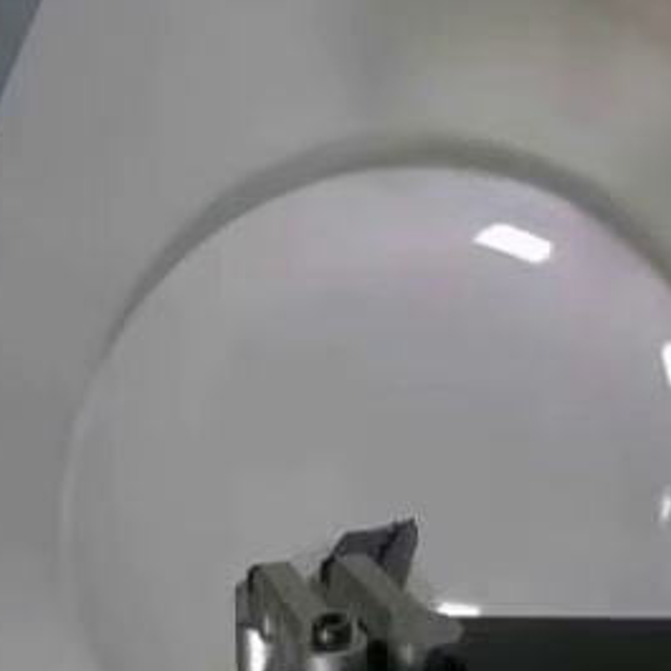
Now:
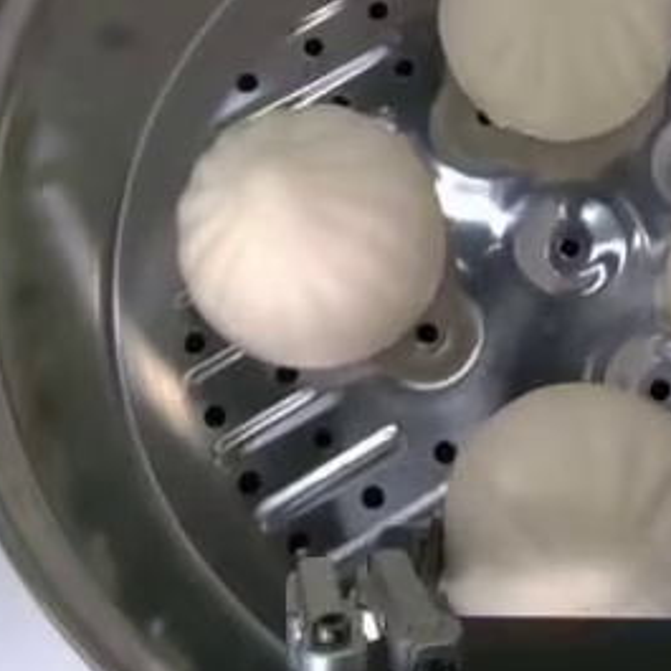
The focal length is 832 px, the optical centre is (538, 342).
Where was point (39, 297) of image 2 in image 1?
out of view
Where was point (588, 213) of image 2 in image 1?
out of view
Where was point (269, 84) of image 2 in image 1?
out of view
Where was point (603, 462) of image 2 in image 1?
out of view
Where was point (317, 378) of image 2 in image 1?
out of view
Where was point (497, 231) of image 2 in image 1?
out of view
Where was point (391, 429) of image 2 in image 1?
out of view
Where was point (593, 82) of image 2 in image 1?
out of view
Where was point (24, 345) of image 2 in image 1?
out of view
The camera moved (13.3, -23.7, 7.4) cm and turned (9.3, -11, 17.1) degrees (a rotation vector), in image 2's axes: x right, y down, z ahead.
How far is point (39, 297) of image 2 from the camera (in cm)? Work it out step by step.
In image 1: out of view, so can't triangulate
Depth ≈ 21.9 cm
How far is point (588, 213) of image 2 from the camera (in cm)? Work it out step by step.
In image 1: out of view, so can't triangulate
Depth ≈ 26.3 cm
